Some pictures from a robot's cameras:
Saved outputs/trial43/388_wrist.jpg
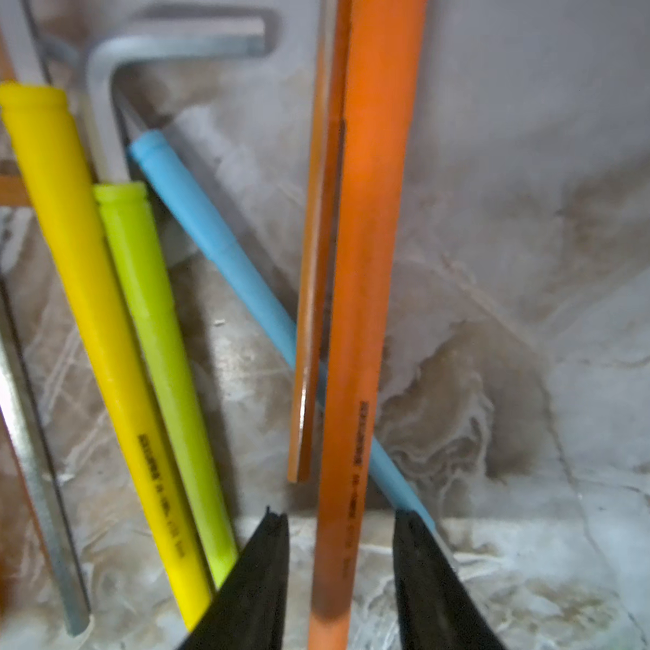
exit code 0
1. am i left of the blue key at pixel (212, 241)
No.
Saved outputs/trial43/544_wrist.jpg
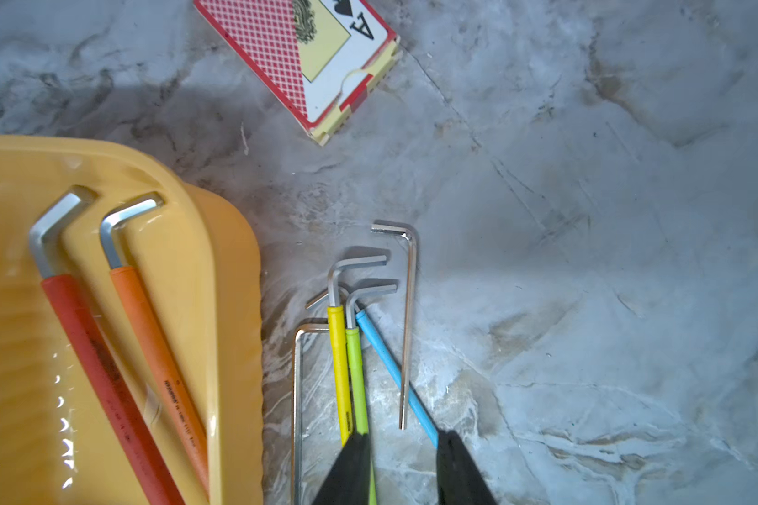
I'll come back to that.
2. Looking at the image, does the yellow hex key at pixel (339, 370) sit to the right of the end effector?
No.
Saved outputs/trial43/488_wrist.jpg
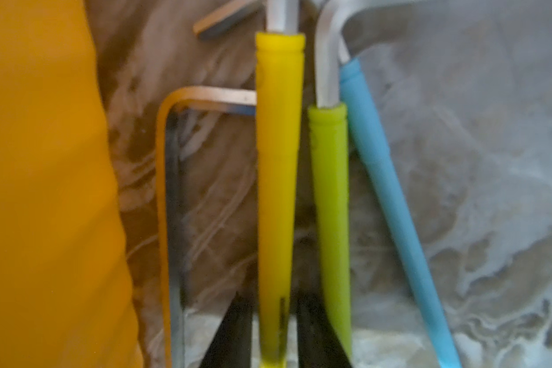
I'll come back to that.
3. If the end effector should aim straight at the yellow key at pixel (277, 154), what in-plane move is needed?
About 0.000 m to the left and 0.058 m up.
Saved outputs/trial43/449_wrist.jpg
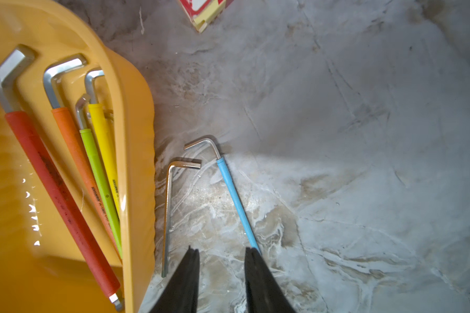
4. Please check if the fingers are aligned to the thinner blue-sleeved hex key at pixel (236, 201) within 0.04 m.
Yes.
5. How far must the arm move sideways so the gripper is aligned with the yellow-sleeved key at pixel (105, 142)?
Approximately 0.105 m to the left.
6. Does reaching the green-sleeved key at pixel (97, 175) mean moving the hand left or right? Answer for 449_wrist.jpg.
I'm going with left.
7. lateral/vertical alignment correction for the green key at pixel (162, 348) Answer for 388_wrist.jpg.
0.038 m to the left and 0.050 m up, roughly.
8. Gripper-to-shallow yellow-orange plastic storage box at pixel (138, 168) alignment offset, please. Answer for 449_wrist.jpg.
You'd go 0.059 m to the left and 0.027 m up.
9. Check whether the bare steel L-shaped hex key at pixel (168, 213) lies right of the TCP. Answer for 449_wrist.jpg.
No.
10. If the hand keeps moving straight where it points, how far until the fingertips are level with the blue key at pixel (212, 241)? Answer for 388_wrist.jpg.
Close to 0.008 m.
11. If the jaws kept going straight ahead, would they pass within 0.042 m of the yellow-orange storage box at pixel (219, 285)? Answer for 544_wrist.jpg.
No.
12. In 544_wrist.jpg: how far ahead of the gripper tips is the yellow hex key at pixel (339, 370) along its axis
The yellow hex key at pixel (339, 370) is 0.078 m ahead.
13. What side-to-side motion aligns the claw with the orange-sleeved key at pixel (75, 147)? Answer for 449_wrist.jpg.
It's 0.136 m to the left.
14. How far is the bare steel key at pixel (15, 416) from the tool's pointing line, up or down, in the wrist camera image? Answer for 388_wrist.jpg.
You need 0.030 m up.
